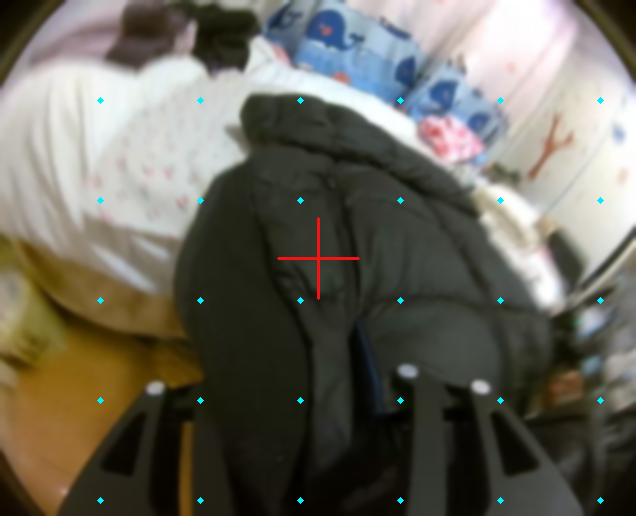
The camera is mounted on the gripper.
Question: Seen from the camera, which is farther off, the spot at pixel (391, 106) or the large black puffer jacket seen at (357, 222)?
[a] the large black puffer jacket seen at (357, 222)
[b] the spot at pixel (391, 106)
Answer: b

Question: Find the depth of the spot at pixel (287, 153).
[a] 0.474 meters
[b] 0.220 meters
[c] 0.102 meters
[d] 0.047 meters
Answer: b

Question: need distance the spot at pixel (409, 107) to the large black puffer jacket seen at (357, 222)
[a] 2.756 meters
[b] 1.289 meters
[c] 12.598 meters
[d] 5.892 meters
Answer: b

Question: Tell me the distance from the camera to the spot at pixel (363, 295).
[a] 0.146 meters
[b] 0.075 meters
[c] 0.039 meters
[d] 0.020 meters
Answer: a

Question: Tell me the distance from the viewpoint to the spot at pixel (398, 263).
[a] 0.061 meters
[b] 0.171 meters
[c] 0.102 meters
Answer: b

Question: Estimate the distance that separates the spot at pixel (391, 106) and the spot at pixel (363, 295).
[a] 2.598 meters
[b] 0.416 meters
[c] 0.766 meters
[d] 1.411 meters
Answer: d

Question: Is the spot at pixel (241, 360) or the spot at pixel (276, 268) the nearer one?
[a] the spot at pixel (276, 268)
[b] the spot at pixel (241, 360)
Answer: b

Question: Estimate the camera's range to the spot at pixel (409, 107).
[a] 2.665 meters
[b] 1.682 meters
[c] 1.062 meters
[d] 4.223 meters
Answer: c

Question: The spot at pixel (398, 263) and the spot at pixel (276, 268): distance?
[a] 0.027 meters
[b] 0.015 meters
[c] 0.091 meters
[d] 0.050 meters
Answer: c

